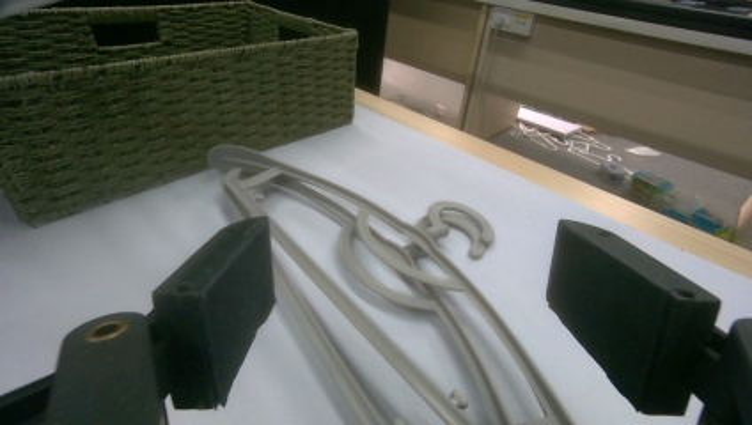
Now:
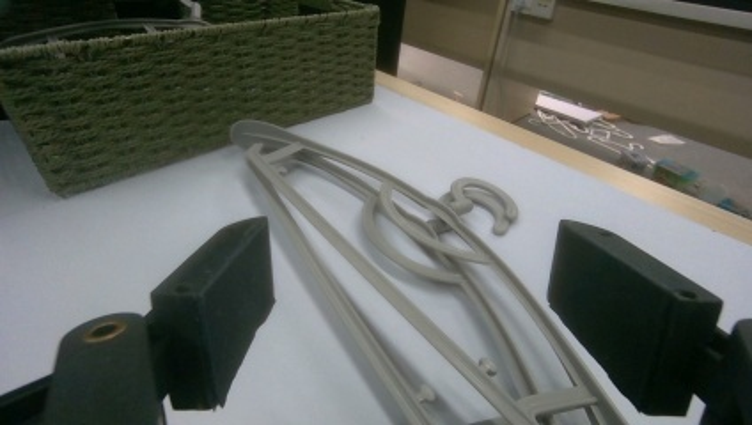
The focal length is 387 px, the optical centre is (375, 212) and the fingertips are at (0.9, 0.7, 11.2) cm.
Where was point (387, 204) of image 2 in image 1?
[363, 230]
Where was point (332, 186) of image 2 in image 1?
[310, 211]
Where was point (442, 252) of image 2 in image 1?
[417, 279]
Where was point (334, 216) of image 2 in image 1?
[310, 243]
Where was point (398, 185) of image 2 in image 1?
[374, 209]
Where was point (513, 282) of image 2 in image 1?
[487, 309]
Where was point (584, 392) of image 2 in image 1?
[554, 421]
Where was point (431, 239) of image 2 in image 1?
[407, 266]
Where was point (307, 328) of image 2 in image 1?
[283, 360]
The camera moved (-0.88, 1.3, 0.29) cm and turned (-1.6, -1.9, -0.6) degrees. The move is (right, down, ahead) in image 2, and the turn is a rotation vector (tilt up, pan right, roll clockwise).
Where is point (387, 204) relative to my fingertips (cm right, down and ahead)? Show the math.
Match in image 1: (363, 230)
Lens distortion: small
Corrected for the turn = (363, 230) rotated by (1.6, 1.9, 0.6) degrees = (376, 219)
Disparity in y = 219 - 204 = 15 px
Pixels from centre = 219 - 212 = 7 px
Depth = (focal length * move down - pixels from centre * move ahead) / disparity = (387 * 1.3 - 7 * 0.29) / 15 = (503.1 - 2.03) / 15 = 501.07 / 15 = 33.4 cm
Right of the camera = (x - centre x) * depth / focal length = (387 - 375) * 33.4 / 387 = 1.0 cm
Down from the camera = (y - centre y) * depth / focal length = (204 - 212) * 33.4 / 387 = -0.7 cm
From the fingertips = (right, down, depth) - fingertips = (1.0, -0.7, 33.4) - (0.9, 0.7, 11.2) = (0.1, -1.4, 22.2) cm
Would the fingertips close on that exact spot? no
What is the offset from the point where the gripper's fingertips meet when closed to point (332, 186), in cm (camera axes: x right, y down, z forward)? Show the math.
Match in image 1: (310, 211)
Lens distortion: small
Corrected for the turn = (310, 211) rotated by (1.6, 1.9, 0.6) degrees = (323, 200)
Disparity in y = 200 - 186 = 14 px
Pixels from centre = 200 - 212 = -12 px
Depth = (focal length * move down - pixels from centre * move ahead) / disparity = (387 * 1.3 - (-12) * 0.29) / 14 = (503.1 - (-3.48)) / 14 = 506.58 / 14 = 36.2 cm
Right of the camera = (x - centre x) * depth / focal length = (332 - 375) * 36.2 / 387 = -4.0 cm
Down from the camera = (y - centre y) * depth / focal length = (186 - 212) * 36.2 / 387 = -2.4 cm
From the fingertips = (right, down, depth) - fingertips = (-4.0, -2.4, 36.2) - (0.9, 0.7, 11.2) = (-4.9, -3.1, 25.0) cm
Would the fingertips close on that exact spot? no
